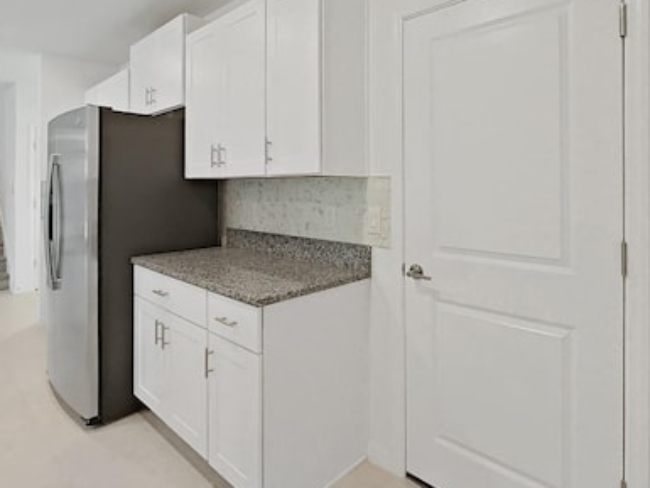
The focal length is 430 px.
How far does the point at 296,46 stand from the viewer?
180 cm

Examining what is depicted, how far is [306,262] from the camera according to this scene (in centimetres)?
234

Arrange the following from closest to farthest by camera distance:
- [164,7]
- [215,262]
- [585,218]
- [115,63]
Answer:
[585,218] < [215,262] < [164,7] < [115,63]

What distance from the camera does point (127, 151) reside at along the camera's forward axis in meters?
2.43

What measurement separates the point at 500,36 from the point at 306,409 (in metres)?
1.61

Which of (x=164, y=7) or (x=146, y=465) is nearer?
(x=146, y=465)

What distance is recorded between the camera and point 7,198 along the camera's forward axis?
255 inches

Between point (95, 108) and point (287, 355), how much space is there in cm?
166

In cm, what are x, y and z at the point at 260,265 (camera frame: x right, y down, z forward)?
(-32, 9, 227)

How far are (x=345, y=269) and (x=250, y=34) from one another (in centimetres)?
124

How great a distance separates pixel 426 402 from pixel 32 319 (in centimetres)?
404

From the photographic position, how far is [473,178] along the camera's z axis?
5.24ft

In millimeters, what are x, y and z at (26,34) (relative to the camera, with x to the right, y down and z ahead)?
(-2469, -1748, 3475)

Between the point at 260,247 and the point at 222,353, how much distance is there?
3.10 feet

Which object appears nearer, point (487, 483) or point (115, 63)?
point (487, 483)

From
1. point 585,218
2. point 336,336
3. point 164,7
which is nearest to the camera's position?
point 585,218

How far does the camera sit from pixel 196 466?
84.4 inches

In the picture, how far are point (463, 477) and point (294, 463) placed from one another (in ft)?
2.14

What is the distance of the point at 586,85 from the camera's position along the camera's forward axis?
4.16ft

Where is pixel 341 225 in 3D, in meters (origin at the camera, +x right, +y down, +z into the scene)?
(0.09, -0.11, 2.17)

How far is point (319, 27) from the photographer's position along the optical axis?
1697mm

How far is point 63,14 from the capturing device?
3.03 metres
